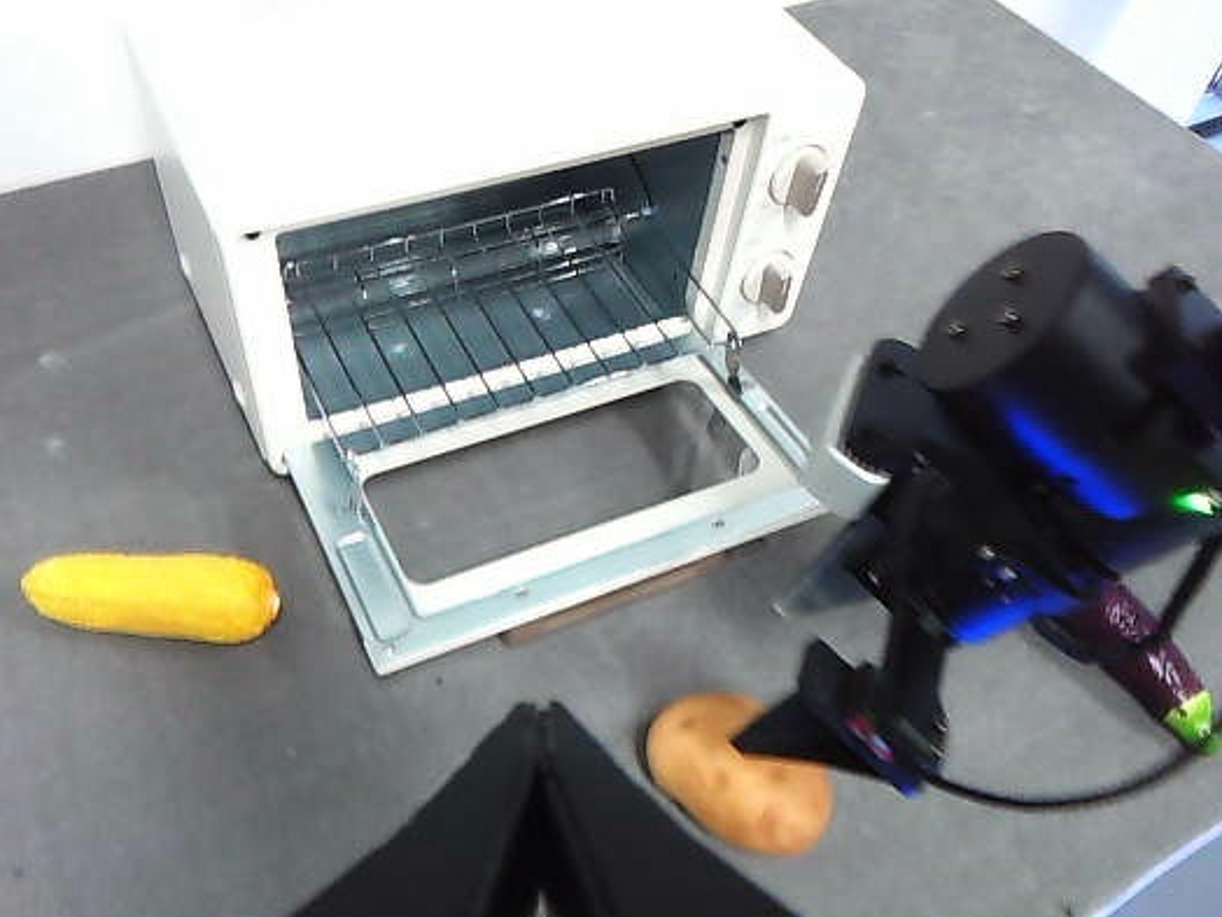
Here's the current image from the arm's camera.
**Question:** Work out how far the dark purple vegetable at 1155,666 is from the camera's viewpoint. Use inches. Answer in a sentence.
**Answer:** The camera is separated from the dark purple vegetable at 1155,666 by 22 inches.

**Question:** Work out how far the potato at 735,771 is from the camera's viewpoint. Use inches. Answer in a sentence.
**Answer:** The camera is separated from the potato at 735,771 by 20 inches.

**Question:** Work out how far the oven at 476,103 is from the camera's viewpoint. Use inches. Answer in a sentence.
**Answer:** The camera is separated from the oven at 476,103 by 21 inches.

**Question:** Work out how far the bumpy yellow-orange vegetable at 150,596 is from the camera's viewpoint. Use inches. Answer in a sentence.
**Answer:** The camera is separated from the bumpy yellow-orange vegetable at 150,596 by 22 inches.

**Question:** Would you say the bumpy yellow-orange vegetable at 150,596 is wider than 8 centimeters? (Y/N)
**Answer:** N.

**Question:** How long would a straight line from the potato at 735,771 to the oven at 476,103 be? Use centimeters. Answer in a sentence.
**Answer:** A string stretched from the potato at 735,771 to the oven at 476,103 would measure 35 centimeters.

